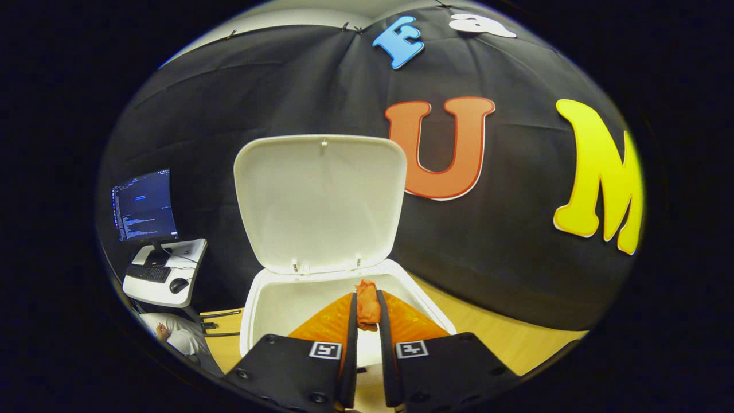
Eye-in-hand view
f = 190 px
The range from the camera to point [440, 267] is 45.1 cm.
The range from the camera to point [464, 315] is 39.2 cm.
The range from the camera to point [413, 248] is 51.5 cm.
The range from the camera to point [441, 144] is 38.5 cm.
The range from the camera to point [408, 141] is 45.6 cm.
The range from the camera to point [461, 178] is 36.0 cm.
